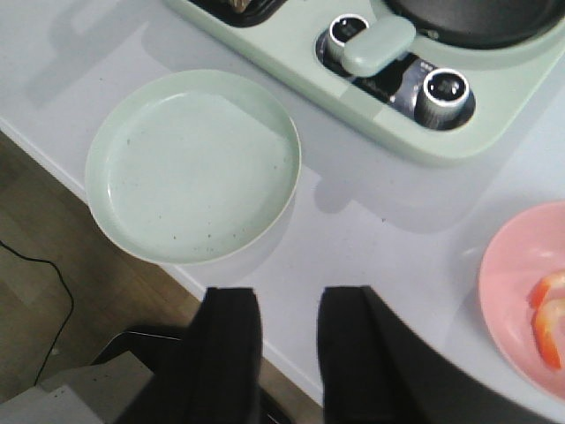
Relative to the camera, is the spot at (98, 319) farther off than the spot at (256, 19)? yes
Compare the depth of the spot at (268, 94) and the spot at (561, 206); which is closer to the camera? spot at (561, 206)
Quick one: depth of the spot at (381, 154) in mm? 384
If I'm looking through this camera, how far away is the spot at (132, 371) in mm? 888
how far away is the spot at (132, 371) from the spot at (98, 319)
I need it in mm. 326
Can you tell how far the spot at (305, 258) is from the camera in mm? 353
